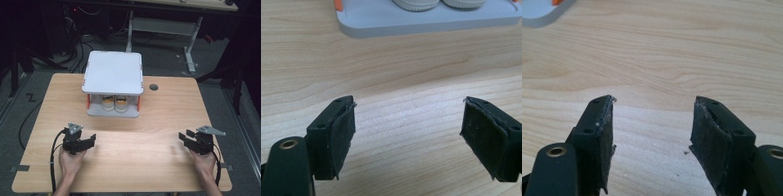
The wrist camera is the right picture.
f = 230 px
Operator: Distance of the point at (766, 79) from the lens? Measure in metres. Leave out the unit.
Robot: 0.189
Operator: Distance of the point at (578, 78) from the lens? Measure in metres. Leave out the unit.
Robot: 0.200
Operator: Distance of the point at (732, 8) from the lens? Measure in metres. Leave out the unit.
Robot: 0.252
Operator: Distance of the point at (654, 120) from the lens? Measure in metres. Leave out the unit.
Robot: 0.169
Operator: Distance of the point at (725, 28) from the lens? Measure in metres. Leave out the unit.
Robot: 0.232
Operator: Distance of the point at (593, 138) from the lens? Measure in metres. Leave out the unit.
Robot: 0.073
